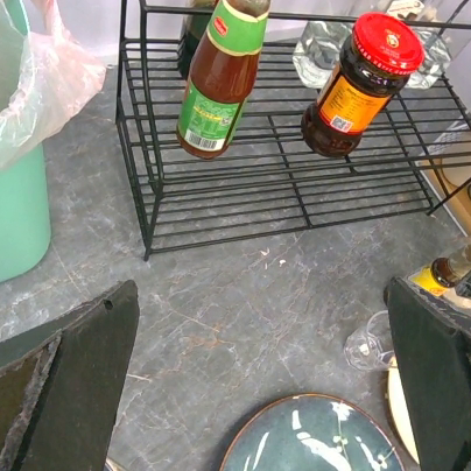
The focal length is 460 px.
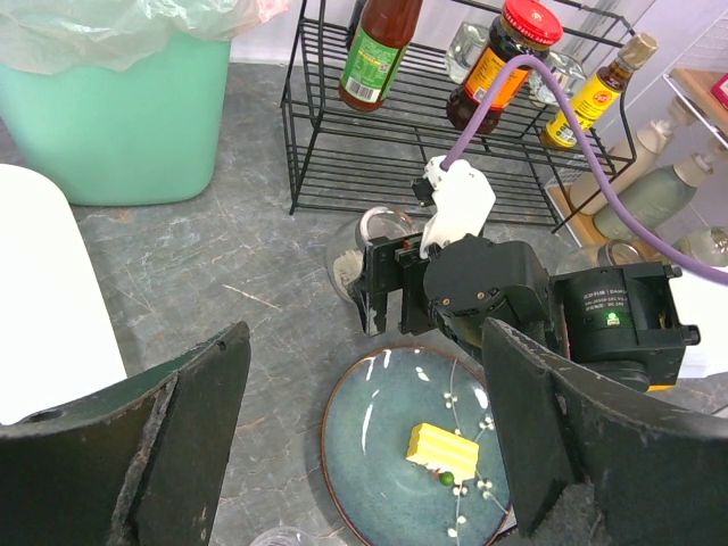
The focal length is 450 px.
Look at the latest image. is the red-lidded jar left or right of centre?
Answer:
right
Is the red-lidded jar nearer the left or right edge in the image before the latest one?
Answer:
right
